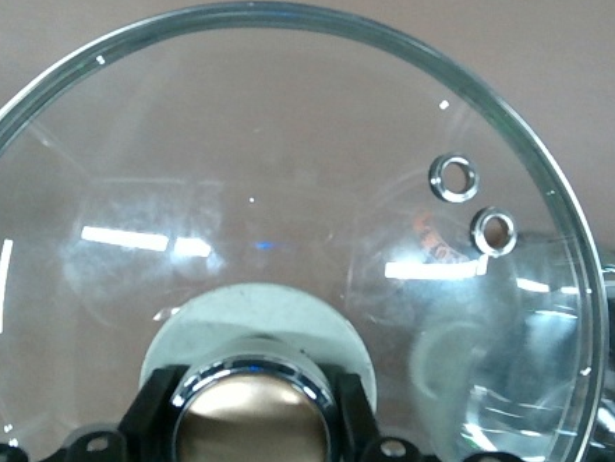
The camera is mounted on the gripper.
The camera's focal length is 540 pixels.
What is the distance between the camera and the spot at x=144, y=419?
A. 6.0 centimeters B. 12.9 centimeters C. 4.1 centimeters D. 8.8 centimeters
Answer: B
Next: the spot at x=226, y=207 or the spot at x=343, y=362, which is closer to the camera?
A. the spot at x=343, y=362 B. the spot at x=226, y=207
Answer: A
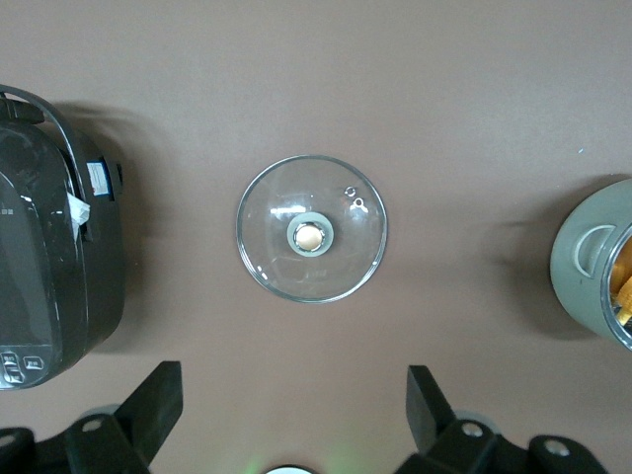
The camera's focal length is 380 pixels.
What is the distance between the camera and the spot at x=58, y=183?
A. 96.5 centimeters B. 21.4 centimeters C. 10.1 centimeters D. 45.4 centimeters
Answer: D
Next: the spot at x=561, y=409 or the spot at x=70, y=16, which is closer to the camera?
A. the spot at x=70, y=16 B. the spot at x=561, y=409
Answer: A
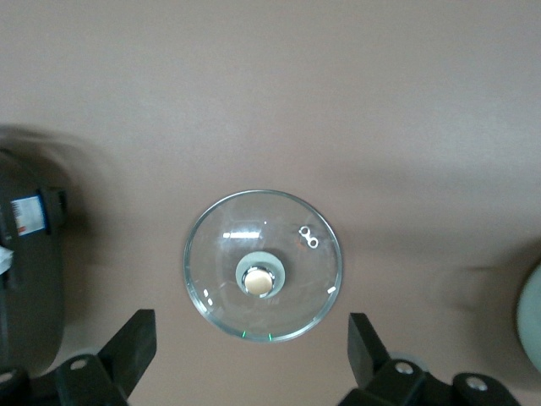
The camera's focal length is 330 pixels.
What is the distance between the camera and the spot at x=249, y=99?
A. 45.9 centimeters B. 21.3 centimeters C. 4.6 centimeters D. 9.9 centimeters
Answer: A
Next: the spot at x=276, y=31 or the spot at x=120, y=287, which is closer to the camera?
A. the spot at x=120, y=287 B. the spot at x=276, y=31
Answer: B
